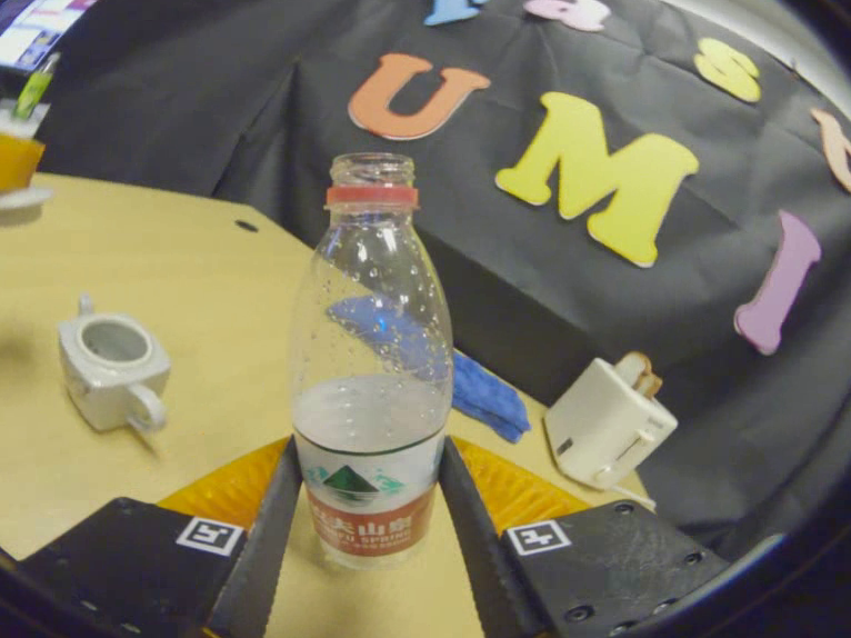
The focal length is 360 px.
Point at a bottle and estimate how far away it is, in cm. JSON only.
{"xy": [370, 337], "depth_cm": 10.9}
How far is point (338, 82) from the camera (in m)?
0.931
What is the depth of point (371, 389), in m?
0.110
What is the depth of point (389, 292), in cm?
11.2
